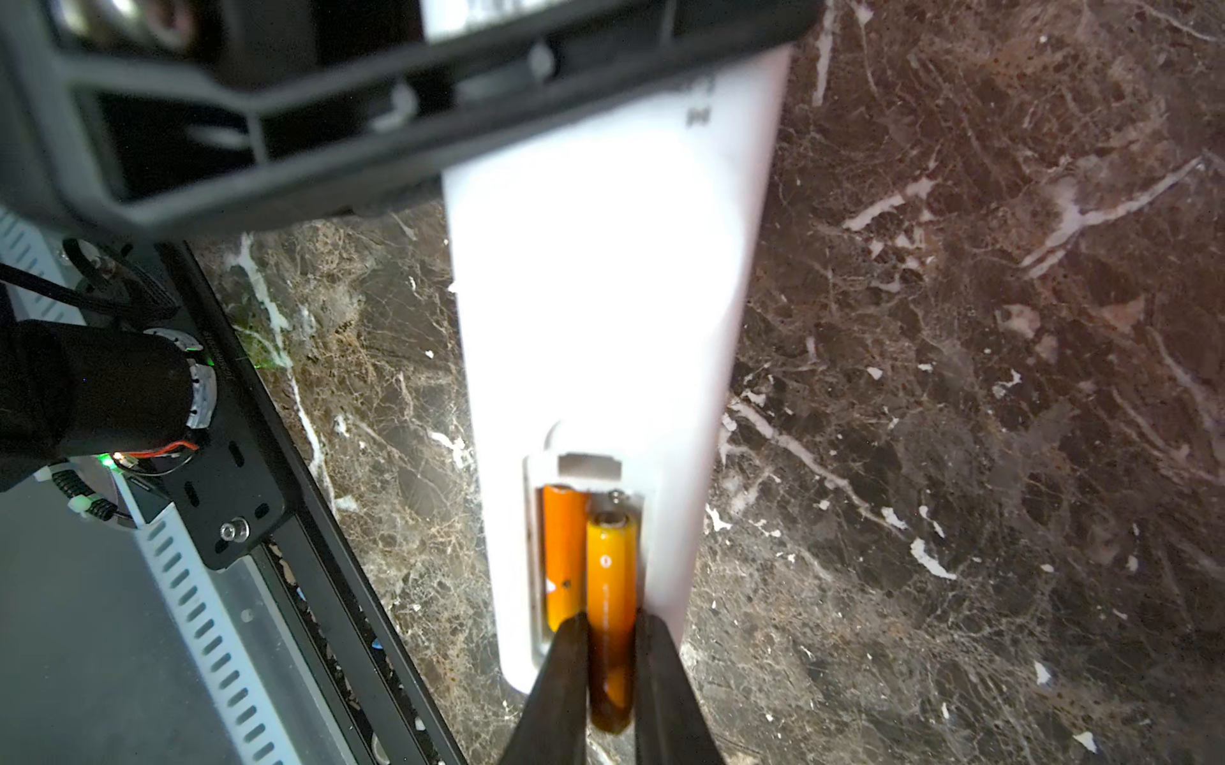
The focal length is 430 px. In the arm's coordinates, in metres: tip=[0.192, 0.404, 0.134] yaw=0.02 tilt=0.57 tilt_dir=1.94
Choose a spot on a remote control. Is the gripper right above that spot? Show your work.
Remote control: pixel (610, 298)
Spot straight below the gripper: (602, 641)
Error right in the picture ≈ 0.008 m
Error up in the picture ≈ 0.063 m
Picture right, in the arm's axes = (cos(yaw), sin(yaw)) = (cos(0.02), sin(0.02)) = (1.000, 0.020)
Picture up, in the arm's axes = (-sin(yaw), cos(yaw)) = (-0.020, 1.000)
Move = error right × picture right + error up × picture up = 0.008 × (1.000, 0.020) + 0.063 × (-0.020, 1.000) = (0.007, 0.063) m
Target = tip + move = (0.192, 0.404) + (0.007, 0.063) = (0.199, 0.467) m
Length of the move = √(0.007² + 0.063²) = 0.063 m
Lined up (within 0.02 m)? 0.063 ≥ 0.02, so no
